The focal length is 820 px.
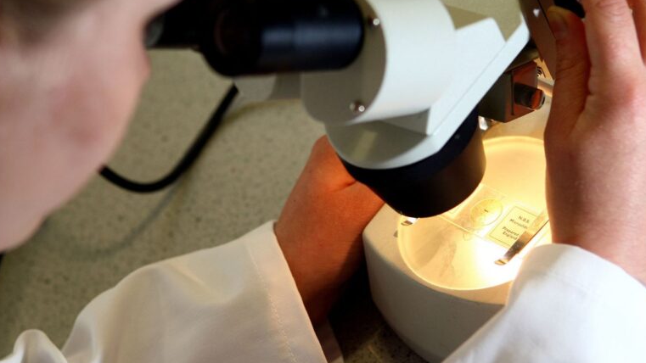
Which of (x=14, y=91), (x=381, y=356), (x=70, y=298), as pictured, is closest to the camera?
(x=14, y=91)

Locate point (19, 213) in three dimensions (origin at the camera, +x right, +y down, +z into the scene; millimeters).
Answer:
(-175, 18, 473)

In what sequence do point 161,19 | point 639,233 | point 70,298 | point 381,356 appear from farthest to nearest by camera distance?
1. point 70,298
2. point 381,356
3. point 639,233
4. point 161,19

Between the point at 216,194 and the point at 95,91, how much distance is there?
554 millimetres

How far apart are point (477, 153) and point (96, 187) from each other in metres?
0.61

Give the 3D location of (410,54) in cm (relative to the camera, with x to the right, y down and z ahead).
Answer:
(5, -7, 49)

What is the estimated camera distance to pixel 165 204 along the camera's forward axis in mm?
1011

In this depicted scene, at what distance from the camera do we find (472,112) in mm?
584

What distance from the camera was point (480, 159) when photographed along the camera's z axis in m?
0.63

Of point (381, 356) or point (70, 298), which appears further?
point (70, 298)

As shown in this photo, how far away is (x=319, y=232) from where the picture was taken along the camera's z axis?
2.54 ft

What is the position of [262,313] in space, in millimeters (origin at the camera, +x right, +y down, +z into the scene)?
(-55, 120, 746)

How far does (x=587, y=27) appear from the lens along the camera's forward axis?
23.1 inches

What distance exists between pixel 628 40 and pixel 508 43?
8cm

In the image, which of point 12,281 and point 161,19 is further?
point 12,281

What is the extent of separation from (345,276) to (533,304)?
0.26 m

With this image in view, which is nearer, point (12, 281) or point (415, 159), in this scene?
point (415, 159)

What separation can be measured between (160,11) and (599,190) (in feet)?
1.06

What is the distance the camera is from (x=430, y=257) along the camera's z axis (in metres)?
0.72

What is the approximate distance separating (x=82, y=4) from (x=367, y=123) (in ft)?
0.73

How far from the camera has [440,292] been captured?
677 mm

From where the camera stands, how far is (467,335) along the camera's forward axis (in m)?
0.69

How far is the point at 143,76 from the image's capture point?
477mm
